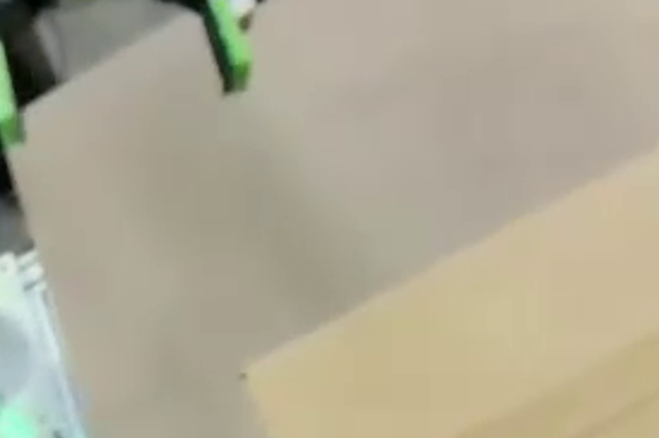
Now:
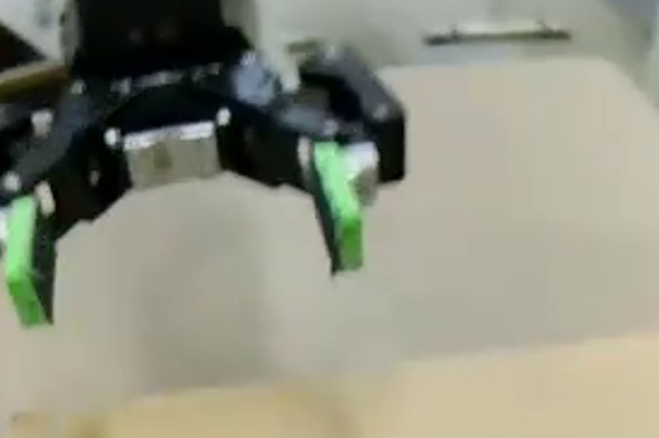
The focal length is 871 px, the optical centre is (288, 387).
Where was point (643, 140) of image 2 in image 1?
out of view
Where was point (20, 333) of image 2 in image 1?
[146, 291]
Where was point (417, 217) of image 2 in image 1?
[427, 66]
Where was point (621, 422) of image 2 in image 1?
out of view
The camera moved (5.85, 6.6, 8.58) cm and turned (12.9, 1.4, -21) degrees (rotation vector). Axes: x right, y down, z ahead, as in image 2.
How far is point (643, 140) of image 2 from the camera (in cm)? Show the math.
In image 1: out of view, so can't triangulate
Estimated depth ≈ 66.5 cm
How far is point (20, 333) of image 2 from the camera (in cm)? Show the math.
In image 1: (146, 291)
Lens distortion: too large to triangulate
Estimated depth ≈ 52.6 cm
